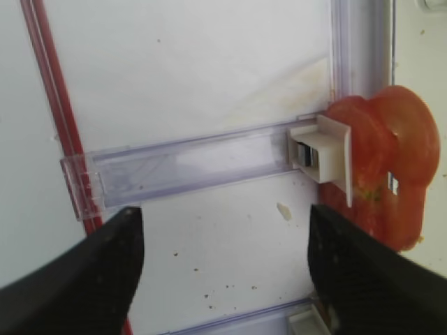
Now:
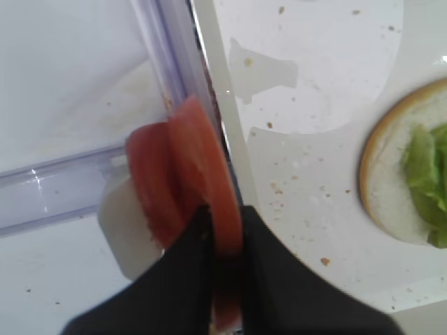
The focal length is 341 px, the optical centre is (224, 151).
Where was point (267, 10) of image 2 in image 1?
[414, 32]
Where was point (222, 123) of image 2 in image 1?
hidden
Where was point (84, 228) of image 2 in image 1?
[241, 192]
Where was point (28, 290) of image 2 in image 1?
[177, 250]
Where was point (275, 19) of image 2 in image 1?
[417, 38]
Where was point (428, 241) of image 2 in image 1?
out of view
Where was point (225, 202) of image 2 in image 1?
moved
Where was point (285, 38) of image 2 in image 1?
[421, 52]
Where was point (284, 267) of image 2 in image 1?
on the gripper
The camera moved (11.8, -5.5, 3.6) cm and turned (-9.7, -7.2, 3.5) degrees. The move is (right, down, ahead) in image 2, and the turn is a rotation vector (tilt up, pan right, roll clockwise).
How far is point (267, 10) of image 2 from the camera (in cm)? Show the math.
Same point in image 1: (414, 32)
Lens distortion: small
Without the rotation = (414, 32) rotated by (9.7, 7.2, -3.5) degrees = (484, -67)
Disparity in x = 484 - 267 = 217 px
Pixels from centre = 484 - 224 = 260 px
Depth = (focal length * move right - pixels from centre * move ahead) / disparity = (341 * 11.8 - 260 * 3.6) / 217 = (4023.8 - 936) / 217 = 3087.8 / 217 = 14.2 cm
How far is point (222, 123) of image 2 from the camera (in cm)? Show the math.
Same point in image 1: hidden, so can't triangulate
Estimated depth ≈ 16.6 cm
